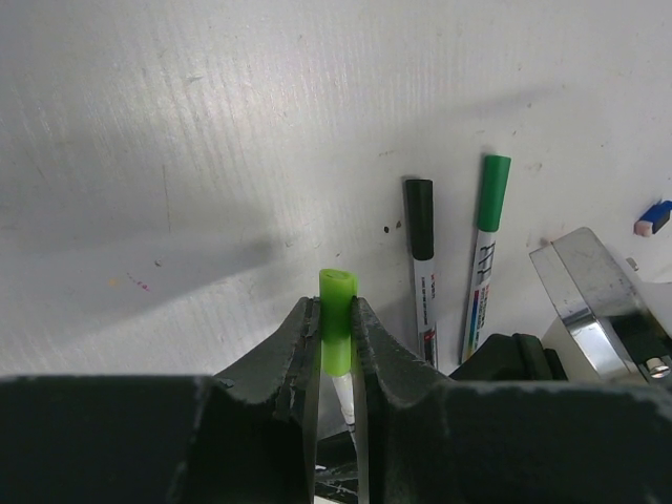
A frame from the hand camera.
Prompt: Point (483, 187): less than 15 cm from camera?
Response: no

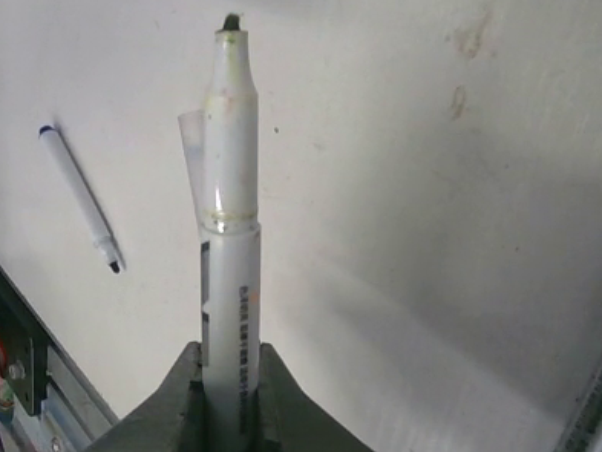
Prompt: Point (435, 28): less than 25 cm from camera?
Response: yes

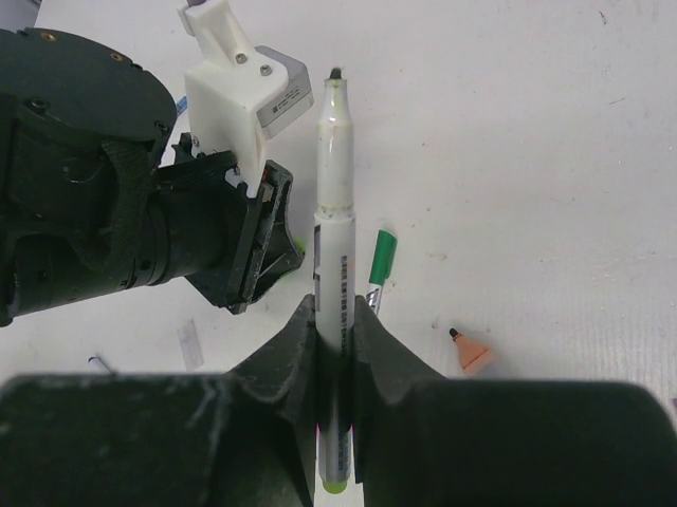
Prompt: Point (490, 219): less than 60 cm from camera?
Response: yes

